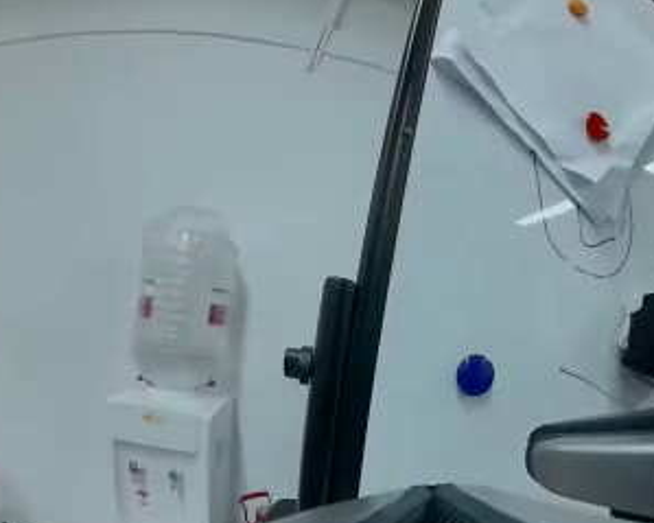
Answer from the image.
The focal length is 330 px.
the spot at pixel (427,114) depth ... 235 mm
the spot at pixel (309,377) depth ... 196 mm
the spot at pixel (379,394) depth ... 202 mm
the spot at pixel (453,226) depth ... 221 mm
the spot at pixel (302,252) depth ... 1097 mm
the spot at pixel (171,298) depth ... 879 mm
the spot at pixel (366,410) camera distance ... 199 mm
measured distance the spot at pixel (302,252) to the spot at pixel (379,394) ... 909 mm
